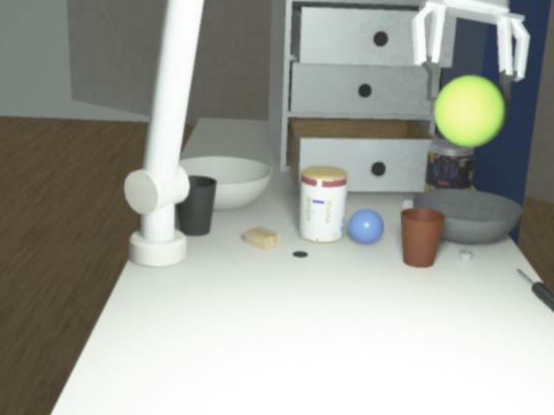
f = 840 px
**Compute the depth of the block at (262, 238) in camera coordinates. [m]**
1.29

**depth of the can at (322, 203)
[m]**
1.31

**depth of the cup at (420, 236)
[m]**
1.22

